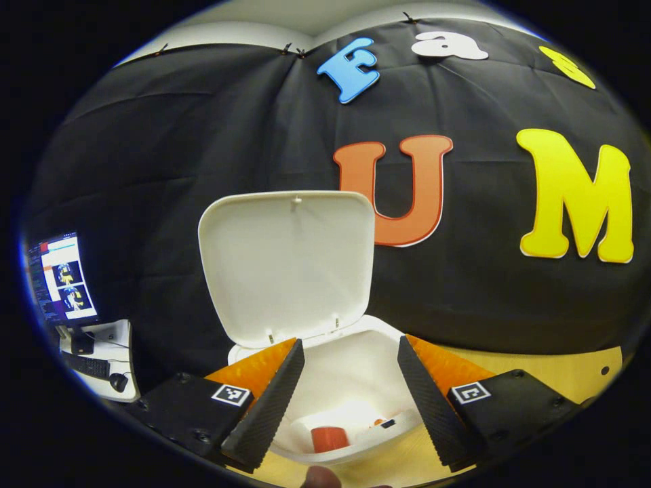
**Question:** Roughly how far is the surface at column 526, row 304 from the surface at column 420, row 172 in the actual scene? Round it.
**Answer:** Approx. 41 centimeters.

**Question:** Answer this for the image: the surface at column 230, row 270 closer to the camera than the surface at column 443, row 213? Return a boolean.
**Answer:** True

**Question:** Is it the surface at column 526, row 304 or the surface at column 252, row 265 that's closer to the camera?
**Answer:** The surface at column 252, row 265.

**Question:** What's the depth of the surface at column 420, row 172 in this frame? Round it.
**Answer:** Approx. 42 centimeters.

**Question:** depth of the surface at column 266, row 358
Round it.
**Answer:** Approx. 11 centimeters.

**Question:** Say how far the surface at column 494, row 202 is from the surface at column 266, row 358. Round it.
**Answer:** Approx. 46 centimeters.

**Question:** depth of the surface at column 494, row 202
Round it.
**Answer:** Approx. 32 centimeters.

